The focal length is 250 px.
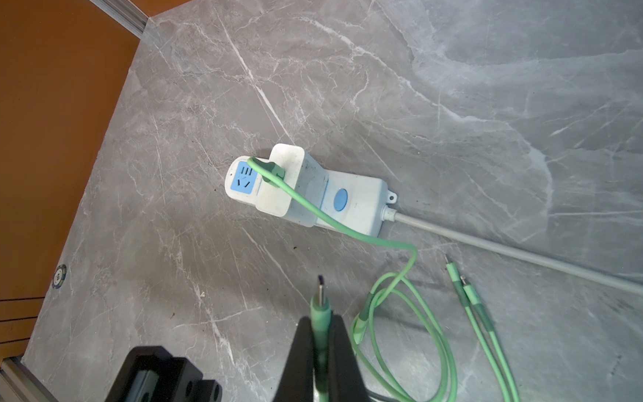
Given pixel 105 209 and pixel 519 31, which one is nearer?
pixel 519 31

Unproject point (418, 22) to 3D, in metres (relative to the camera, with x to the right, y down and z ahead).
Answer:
(0.109, -0.188, 0.269)

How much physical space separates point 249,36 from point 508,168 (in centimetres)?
39.8

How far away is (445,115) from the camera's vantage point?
235 mm

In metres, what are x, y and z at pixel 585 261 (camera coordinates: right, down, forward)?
(0.184, 0.039, 0.174)

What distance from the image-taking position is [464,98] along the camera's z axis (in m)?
0.231

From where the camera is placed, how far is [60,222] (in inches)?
20.14

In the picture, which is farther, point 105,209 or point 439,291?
point 105,209

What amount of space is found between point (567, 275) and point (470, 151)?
0.354 ft

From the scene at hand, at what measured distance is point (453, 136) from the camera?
8.96 inches

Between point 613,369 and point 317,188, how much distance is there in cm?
22.5

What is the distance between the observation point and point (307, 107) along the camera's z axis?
308 mm

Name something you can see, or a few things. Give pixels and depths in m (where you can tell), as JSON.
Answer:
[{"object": "white power strip", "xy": [358, 202], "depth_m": 0.220}, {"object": "thin green cable", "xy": [381, 241]}, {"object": "white charger block", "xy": [275, 200], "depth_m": 0.192}]

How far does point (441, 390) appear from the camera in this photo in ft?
0.623

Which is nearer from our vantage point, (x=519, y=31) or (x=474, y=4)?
(x=519, y=31)

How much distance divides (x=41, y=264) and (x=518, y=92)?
80.7 cm

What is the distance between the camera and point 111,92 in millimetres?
572

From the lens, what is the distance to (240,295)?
288 mm
